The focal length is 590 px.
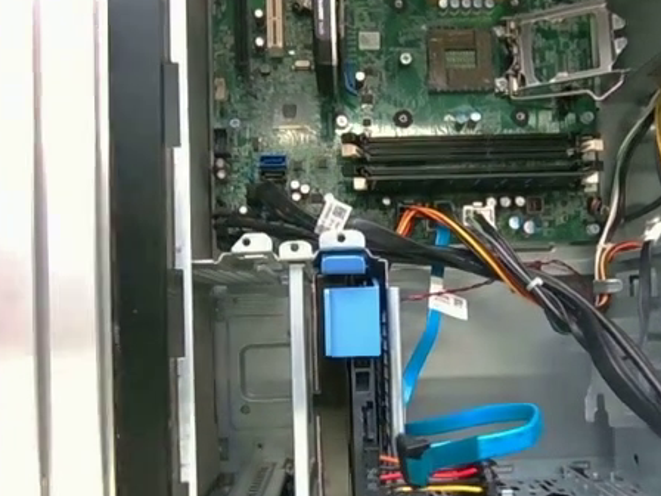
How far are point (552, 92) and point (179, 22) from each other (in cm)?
24.8

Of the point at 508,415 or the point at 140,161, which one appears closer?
the point at 140,161

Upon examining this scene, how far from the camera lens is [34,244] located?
38.6 cm

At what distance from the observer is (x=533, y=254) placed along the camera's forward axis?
0.372 m

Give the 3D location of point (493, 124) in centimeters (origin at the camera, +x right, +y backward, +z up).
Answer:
(10.4, -37.3, 7.8)

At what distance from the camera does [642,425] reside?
31.3cm

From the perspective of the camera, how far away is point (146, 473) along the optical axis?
0.651 ft

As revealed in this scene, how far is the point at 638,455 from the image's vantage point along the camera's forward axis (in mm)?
327

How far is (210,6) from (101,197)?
140 millimetres

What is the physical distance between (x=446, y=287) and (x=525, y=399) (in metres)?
0.113

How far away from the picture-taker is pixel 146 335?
0.668 ft

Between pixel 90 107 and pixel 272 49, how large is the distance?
0.421 feet

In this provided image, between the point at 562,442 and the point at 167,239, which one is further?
the point at 562,442

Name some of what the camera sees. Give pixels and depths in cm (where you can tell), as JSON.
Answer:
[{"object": "drive cage", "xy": [253, 418], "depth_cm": 36.6}, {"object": "blue data cable", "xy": [474, 433]}, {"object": "disk", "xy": [359, 418], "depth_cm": 22.1}]

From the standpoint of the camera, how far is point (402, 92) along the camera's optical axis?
37.6 centimetres

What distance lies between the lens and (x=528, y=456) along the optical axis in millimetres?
363

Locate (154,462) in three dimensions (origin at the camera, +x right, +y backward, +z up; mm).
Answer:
(-61, -199, -74)

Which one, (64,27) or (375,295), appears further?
(64,27)
